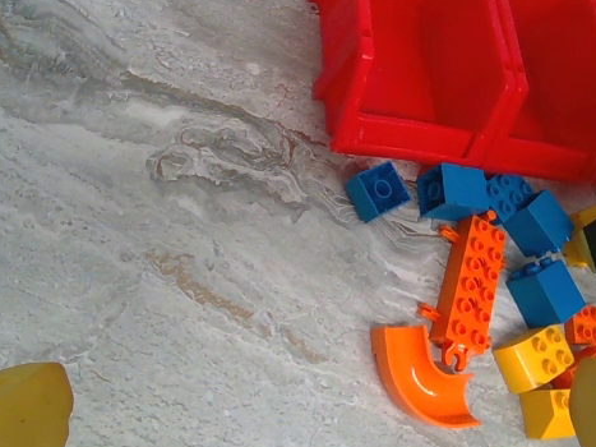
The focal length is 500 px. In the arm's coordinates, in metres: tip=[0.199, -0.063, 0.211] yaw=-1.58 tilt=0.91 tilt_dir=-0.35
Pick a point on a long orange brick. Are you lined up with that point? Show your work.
Long orange brick: pixel (470, 284)
Going straight down, the gripper lands at: (169, 400)
Gap right in the image ≈ 0.193 m
Gap up in the image ≈ 0.076 m
Image right, in the arm's axes = (cos(yaw), sin(yaw)) = (cos(-1.58), sin(-1.58)) = (-0.009, -1.000)
Image up, in the arm's axes = (-sin(yaw), cos(yaw)) = (1.000, -0.009)
Move = gap right · image right + gap up · image up = 0.193 · (-0.009, -1.000) + 0.076 · (1.000, -0.009) = (0.074, -0.194) m
New position = tip + move = (0.199, -0.063) + (0.074, -0.194) = (0.273, -0.257) m
Length of the move = √(0.074² + (-0.194)²) = 0.208 m
Lined up (within 0.02 m)? 0.208 ≥ 0.02, so no
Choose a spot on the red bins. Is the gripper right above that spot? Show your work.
Red bins: pixel (419, 136)
Going straight down, the gripper lands at: (169, 400)
Gap right in the image ≈ 0.143 m
Gap up in the image ≈ 0.168 m
Image right, in the arm's axes = (cos(yaw), sin(yaw)) = (cos(-1.58), sin(-1.58)) = (-0.009, -1.000)
Image up, in the arm's axes = (-sin(yaw), cos(yaw)) = (1.000, -0.009)
Move = gap right · image right + gap up · image up = 0.143 · (-0.009, -1.000) + 0.168 · (1.000, -0.009) = (0.167, -0.145) m
New position = tip + move = (0.199, -0.063) + (0.167, -0.145) = (0.366, -0.208) m
Length of the move = √(0.167² + (-0.145)²) = 0.221 m
Lined up (within 0.02 m)? 0.221 ≥ 0.02, so no
